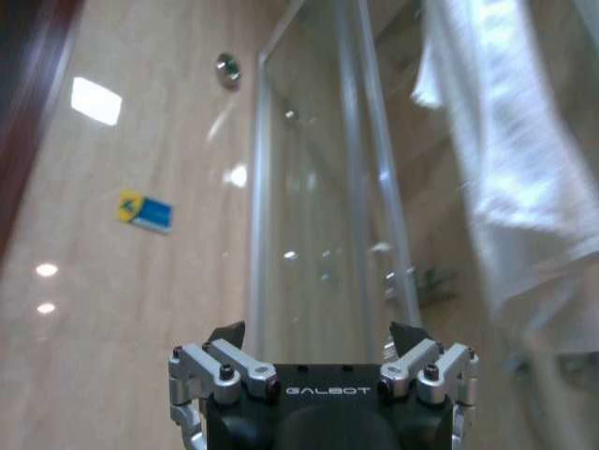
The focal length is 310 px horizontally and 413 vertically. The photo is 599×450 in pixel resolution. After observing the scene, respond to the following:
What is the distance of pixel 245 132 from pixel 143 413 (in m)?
0.68

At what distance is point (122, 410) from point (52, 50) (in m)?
0.63

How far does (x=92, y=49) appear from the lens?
76.8cm

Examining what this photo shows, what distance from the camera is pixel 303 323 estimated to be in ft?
2.36

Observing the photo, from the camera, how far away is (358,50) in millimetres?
759

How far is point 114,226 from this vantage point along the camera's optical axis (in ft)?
2.26

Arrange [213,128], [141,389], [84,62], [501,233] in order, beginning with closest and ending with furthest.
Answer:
[501,233] < [141,389] < [84,62] < [213,128]

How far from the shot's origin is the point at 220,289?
81.4cm

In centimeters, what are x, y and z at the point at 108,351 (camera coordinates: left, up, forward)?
(39.3, -18.2, 61.5)

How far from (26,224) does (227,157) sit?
49.7cm

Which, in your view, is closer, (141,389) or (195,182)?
(141,389)

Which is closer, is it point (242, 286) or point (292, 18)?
point (242, 286)

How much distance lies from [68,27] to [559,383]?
1.57m

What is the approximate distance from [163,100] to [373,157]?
60.4 centimetres

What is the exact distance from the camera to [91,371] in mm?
588

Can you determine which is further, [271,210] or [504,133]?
[271,210]

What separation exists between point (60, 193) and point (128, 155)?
0.16m

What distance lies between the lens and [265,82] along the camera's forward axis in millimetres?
1113

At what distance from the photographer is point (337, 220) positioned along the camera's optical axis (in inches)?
27.85

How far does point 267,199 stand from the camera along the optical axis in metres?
0.95

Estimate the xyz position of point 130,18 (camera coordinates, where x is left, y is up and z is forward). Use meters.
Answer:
(0.488, 0.451, 0.864)

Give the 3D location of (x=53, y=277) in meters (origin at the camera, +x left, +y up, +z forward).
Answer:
(0.485, -0.069, 0.594)

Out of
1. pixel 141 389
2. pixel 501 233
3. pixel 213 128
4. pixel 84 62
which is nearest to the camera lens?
pixel 501 233
